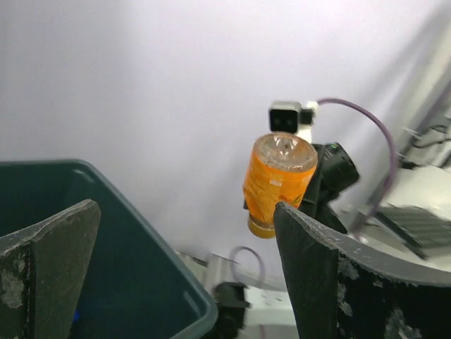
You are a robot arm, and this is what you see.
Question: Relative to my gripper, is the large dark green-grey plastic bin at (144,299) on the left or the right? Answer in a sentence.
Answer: To grasp the large dark green-grey plastic bin at (144,299), the jaws have to slide left.

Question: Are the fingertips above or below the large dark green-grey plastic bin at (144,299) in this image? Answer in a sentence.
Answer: The fingertips appear above the large dark green-grey plastic bin at (144,299) in the image.

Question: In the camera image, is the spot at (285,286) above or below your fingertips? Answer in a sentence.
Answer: In the camera image, the spot at (285,286) is below the fingertips.

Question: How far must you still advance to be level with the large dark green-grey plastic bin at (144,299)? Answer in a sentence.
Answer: Along where the gripper points, the separation between its tips and the large dark green-grey plastic bin at (144,299) is 2.9 cm.

